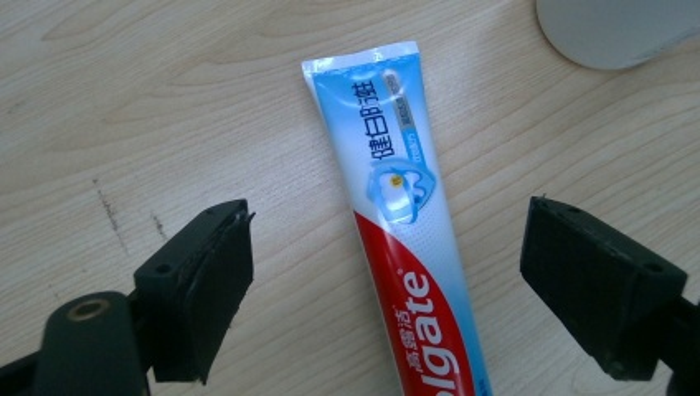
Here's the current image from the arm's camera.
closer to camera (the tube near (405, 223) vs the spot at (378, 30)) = tube near (405, 223)
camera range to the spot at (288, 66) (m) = 0.184
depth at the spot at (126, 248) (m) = 0.181
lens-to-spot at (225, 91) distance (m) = 0.184
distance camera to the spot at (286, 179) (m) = 0.181
